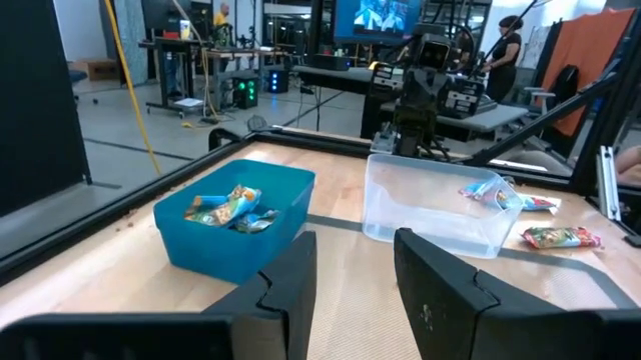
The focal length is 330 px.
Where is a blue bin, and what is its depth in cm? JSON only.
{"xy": [221, 253], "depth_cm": 31.5}
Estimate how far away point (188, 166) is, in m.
0.555
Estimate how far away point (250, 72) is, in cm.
443.7
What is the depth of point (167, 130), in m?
3.478
